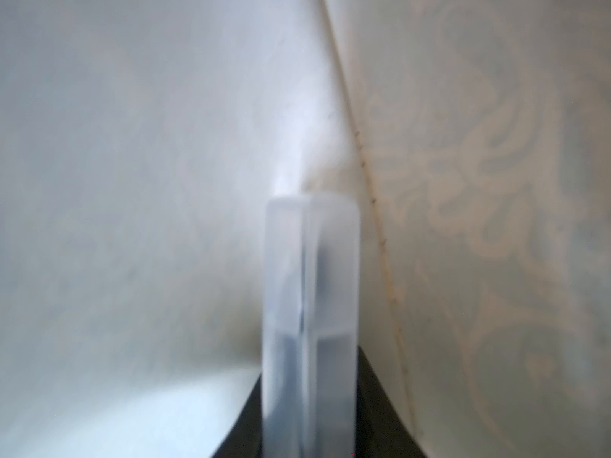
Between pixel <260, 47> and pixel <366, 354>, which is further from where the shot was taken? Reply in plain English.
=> Of pixel <366, 354> and pixel <260, 47>, the one sitting further away is pixel <366, 354>.
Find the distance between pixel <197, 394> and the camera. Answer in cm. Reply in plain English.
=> Measured from the camera, pixel <197, 394> is 9.8 centimeters away.
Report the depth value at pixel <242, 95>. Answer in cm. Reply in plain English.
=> From where the picture was taken, pixel <242, 95> is about 8.2 centimeters away.
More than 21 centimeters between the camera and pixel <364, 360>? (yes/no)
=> No.
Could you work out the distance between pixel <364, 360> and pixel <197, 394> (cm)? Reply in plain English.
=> The real-world distance between pixel <364, 360> and pixel <197, 394> is approximately 6.4 centimeters.
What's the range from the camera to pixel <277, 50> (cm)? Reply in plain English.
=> In camera coordinates, pixel <277, 50> has a depth of 8.3 centimeters.
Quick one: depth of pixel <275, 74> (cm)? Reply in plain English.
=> The camera sees pixel <275, 74> at a depth of 8.5 centimeters.
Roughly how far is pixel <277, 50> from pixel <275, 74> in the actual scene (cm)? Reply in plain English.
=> The straight-line distance between pixel <277, 50> and pixel <275, 74> is 0.7 centimeters.
